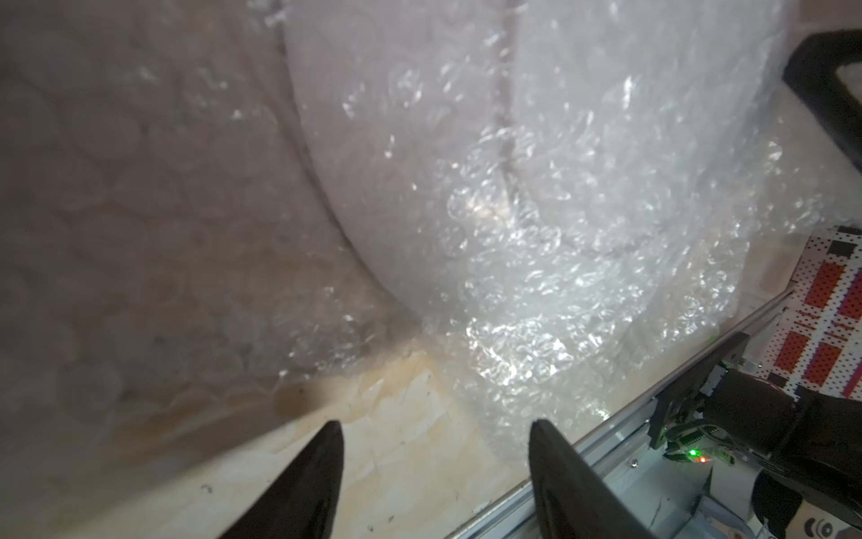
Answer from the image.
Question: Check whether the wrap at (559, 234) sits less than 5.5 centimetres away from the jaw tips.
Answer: no

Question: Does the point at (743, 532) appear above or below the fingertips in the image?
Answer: below

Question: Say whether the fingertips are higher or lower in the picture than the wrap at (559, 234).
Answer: lower

